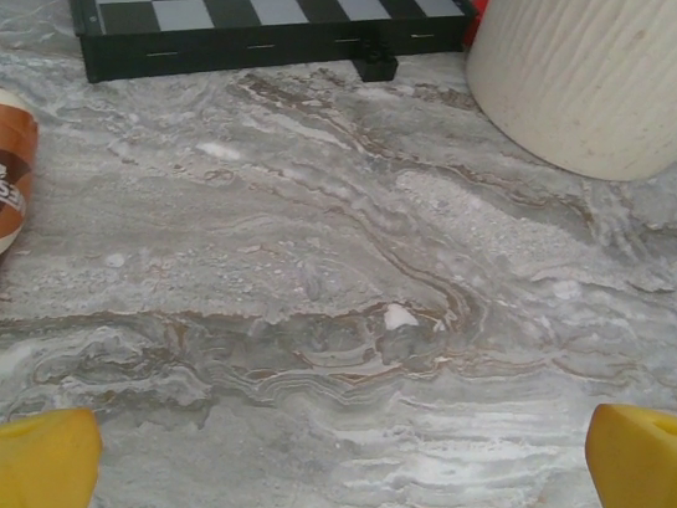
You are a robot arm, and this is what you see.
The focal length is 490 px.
If the robot was trying to centre the cream bin at <601, 52>, did its aim overshoot to the right? no
If you stood in front of the camera looking at it, would the cream bin at <601, 52> be on your right? no
